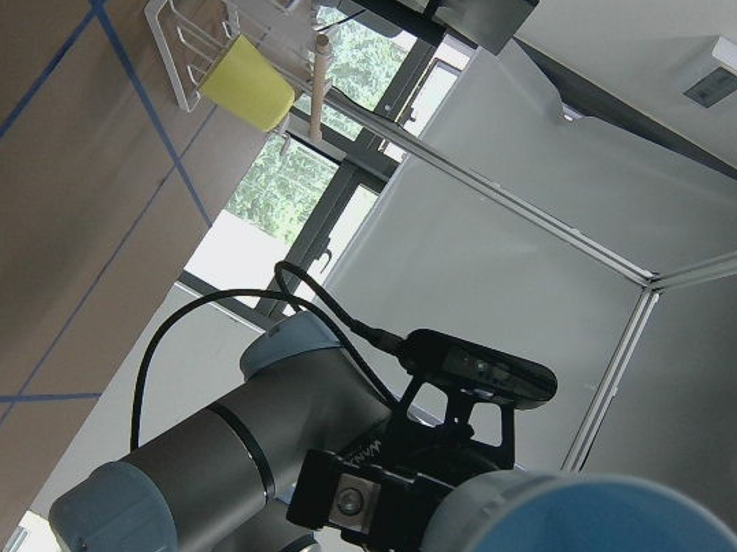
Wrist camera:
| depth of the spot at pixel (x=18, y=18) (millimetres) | 484 |
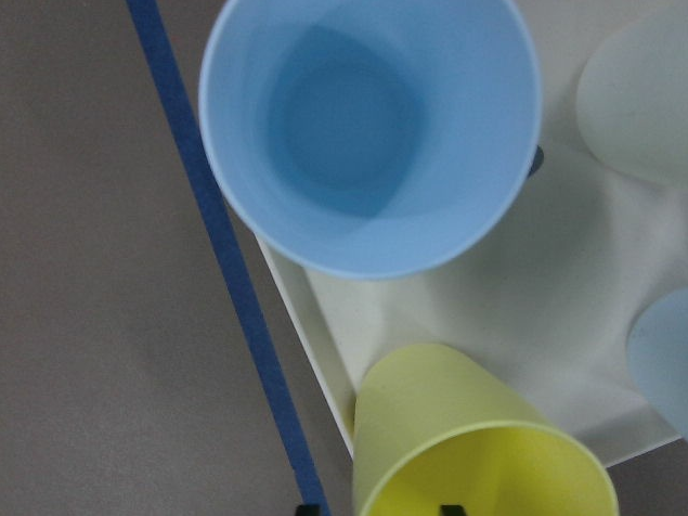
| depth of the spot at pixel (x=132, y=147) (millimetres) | 188 |
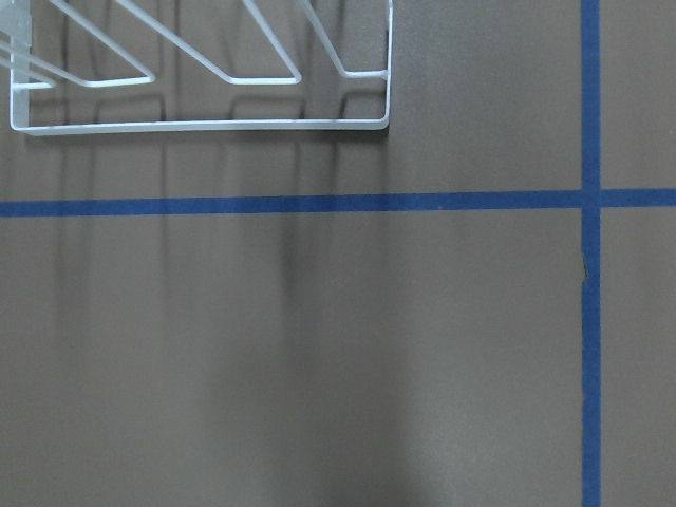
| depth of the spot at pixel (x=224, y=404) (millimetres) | 293 |
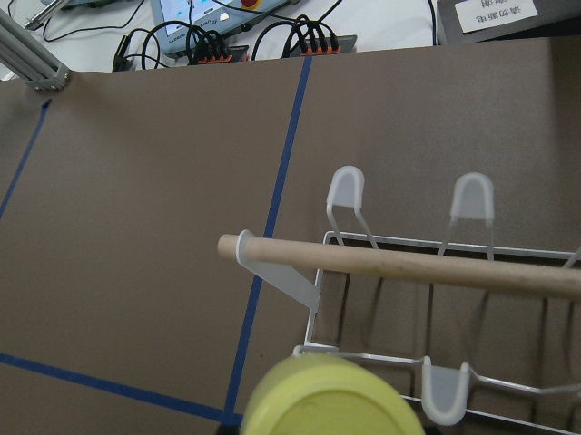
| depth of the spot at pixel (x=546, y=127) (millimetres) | 379 |
